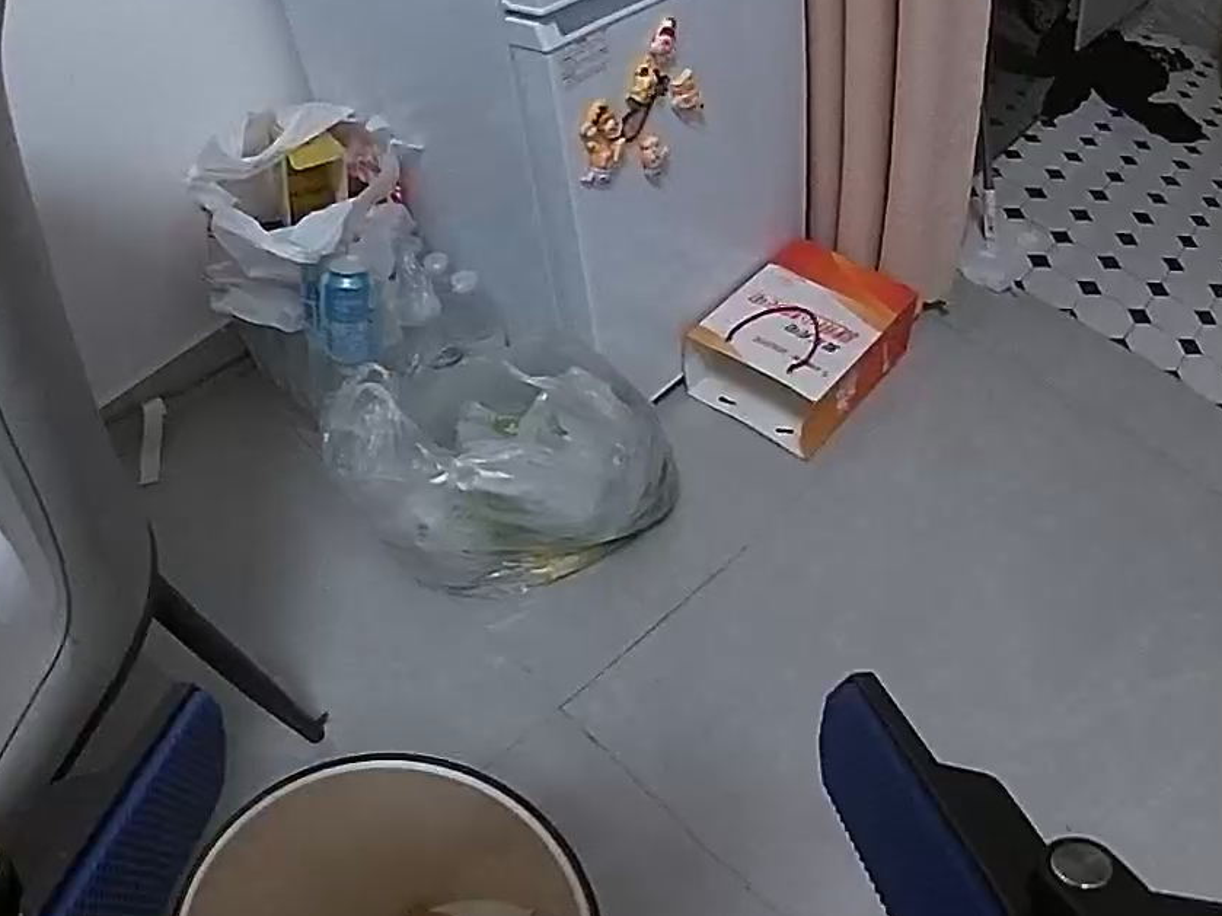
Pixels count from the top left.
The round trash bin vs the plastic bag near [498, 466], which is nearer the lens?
the round trash bin
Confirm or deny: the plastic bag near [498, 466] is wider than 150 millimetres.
yes
